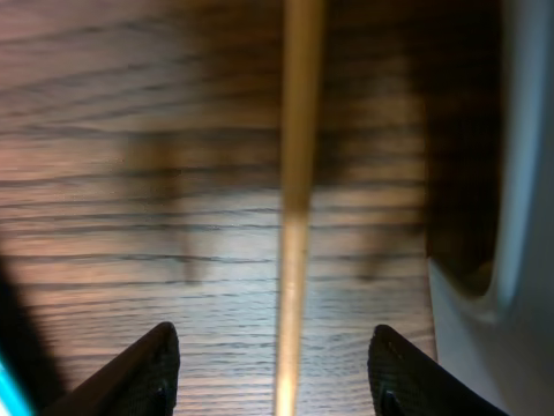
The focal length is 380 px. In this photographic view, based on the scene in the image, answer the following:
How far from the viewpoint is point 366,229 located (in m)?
0.10

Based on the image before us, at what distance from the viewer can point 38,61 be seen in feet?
0.26

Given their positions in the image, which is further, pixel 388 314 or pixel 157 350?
pixel 388 314

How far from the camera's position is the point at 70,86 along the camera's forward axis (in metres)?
0.08

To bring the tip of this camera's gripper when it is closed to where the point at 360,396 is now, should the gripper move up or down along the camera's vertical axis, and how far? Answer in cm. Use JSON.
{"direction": "down", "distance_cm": 3.1}

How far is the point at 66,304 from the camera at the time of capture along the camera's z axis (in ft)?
0.35

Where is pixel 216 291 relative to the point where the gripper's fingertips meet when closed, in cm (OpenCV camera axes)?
(-1.6, -1.0, 1.3)

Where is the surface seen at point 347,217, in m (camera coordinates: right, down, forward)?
(0.019, 0.003, 0.099)

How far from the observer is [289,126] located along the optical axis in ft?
0.28

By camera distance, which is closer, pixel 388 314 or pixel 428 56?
pixel 428 56

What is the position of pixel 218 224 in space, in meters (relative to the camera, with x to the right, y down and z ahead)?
(-0.015, 0.004, 0.098)

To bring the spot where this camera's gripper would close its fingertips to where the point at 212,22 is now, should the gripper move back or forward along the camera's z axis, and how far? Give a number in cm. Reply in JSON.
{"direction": "back", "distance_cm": 1.8}

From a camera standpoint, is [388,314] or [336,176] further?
[388,314]

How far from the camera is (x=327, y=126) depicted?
8.8 cm

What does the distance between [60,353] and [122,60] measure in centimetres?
9.3

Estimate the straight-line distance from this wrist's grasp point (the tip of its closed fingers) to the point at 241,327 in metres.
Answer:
0.02

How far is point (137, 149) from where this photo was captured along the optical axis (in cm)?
8.8

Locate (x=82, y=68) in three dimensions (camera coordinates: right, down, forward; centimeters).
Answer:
(-4.2, -3.0, 7.9)

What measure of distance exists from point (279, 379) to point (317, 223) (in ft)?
0.20

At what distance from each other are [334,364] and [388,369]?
4.5cm

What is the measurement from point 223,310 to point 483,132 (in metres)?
0.08

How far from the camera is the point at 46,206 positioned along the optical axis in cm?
9.4

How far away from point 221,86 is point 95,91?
0.091 ft

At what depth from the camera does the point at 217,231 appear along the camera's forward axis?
99 mm
